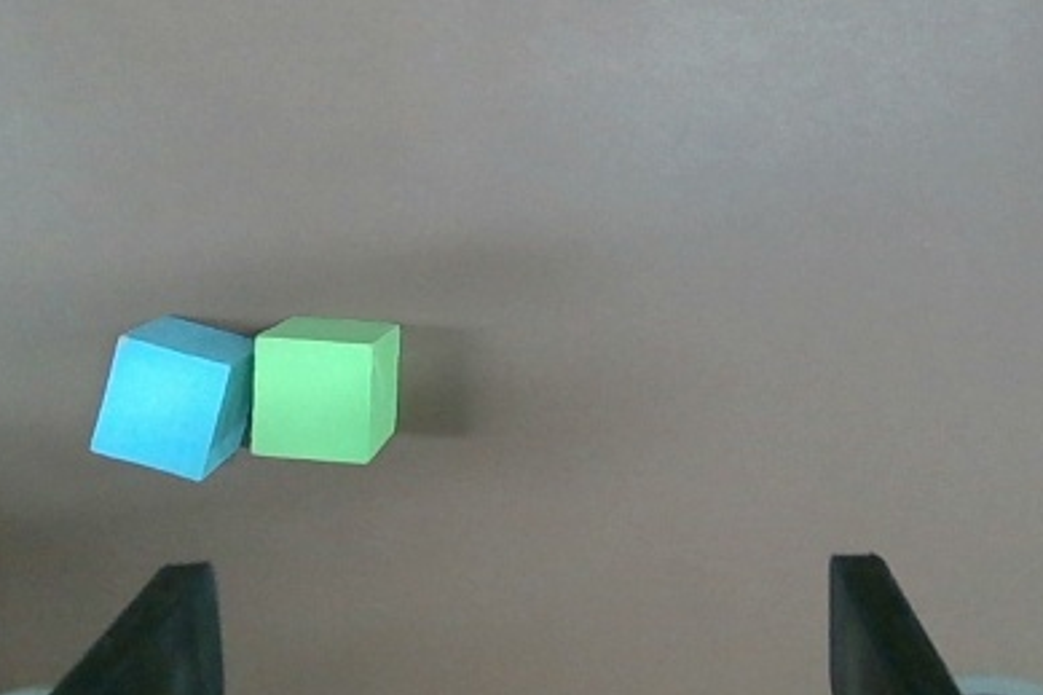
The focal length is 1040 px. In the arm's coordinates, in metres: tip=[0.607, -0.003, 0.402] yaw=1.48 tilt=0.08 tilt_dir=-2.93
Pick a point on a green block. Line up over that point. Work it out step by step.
Green block: pixel (325, 403)
Spot straight below the gripper: (588, 276)
Gap right in the picture ~ -0.130 m
Gap up in the picture ~ -0.055 m
Picture right, in the arm's axes = (cos(yaw), sin(yaw)) = (cos(1.48), sin(1.48)) = (0.091, 0.996)
Picture up, in the arm's axes = (-sin(yaw), cos(yaw)) = (-0.996, 0.091)
Move = gap right * picture right + gap up * picture up = -0.130 * (0.091, 0.996) + (-0.055) * (-0.996, 0.091) = (0.043, -0.134) m
New position = tip + move = (0.607, -0.003) + (0.043, -0.134) = (0.650, -0.137) m
Distance to move = sqrt(0.043**2 + (-0.134)**2) = 0.141 m
Lined up already (within 0.02 m)? 0.141 >= 0.02, so no
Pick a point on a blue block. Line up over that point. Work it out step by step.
Blue block: pixel (175, 406)
Spot straight below the gripper: (588, 276)
Gap right in the picture ~ -0.205 m
Gap up in the picture ~ -0.057 m
Picture right, in the arm's axes = (cos(yaw), sin(yaw)) = (cos(1.48), sin(1.48)) = (0.091, 0.996)
Picture up, in the arm's axes = (-sin(yaw), cos(yaw)) = (-0.996, 0.091)
Move = gap right * picture right + gap up * picture up = -0.205 * (0.091, 0.996) + (-0.057) * (-0.996, 0.091) = (0.038, -0.209) m
New position = tip + move = (0.607, -0.003) + (0.038, -0.209) = (0.645, -0.212) m
Distance to move = sqrt(0.038**2 + (-0.209)**2) = 0.212 m
Lined up already (within 0.02 m)? 0.212 >= 0.02, so no
